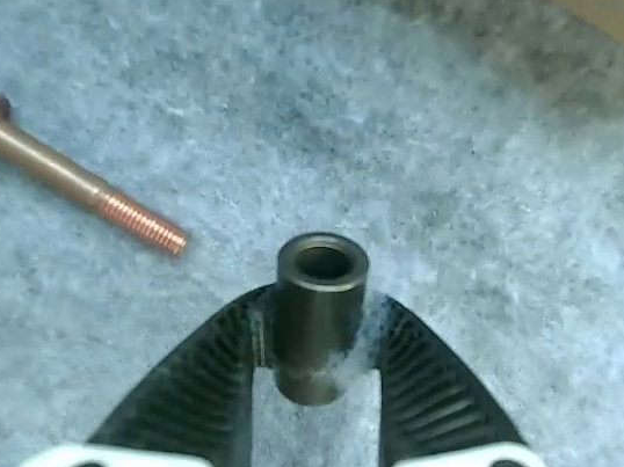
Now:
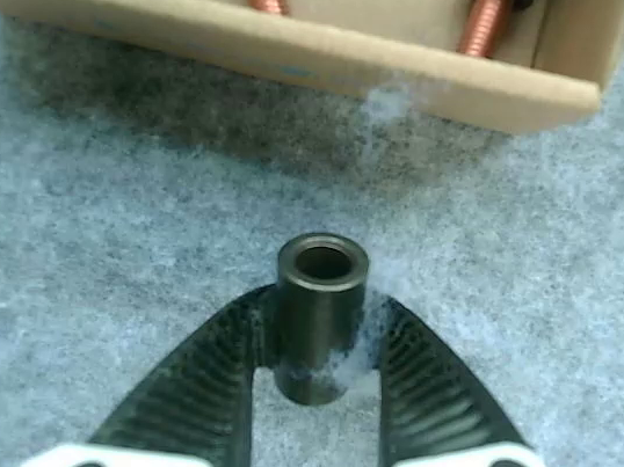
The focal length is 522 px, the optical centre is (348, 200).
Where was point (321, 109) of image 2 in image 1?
[541, 16]
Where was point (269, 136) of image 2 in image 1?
[487, 28]
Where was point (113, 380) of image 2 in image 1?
[269, 211]
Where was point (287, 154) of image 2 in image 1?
[499, 52]
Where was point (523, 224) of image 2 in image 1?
out of view
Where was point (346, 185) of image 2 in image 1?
[541, 97]
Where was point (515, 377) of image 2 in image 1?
[616, 302]
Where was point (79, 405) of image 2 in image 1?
[231, 224]
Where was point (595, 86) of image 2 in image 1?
out of view
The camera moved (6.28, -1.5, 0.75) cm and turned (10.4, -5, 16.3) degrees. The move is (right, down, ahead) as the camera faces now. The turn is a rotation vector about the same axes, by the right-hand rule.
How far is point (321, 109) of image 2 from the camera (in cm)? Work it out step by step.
Same point in image 1: (541, 16)
Lens distortion: small
Without the rotation = (541, 16) rotated by (-10.4, 5, -16.3) degrees = (536, 61)
Parallax in x = 536 - 321 = 215 px
Pixels from centre = 536 - 348 = 188 px
Depth = (focal length × move right - pixels from centre × move ahead) / parallax = (522 × 6.28 - 188 × 0.75) / 215 = (3278.16 - 141) / 215 = 3137.16 / 215 = 14.6 cm
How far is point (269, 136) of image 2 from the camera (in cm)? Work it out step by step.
Same point in image 1: (487, 28)
Lens distortion: small
Without the rotation = (487, 28) rotated by (-10.4, 5, -16.3) degrees = (489, 87)
Parallax in x = 489 - 269 = 220 px
Pixels from centre = 489 - 348 = 141 px
Depth = (focal length × move right - pixels from centre × move ahead) / parallax = (522 × 6.28 - 141 × 0.75) / 220 = (3278.16 - 105.75) / 220 = 3172.41 / 220 = 14.4 cm
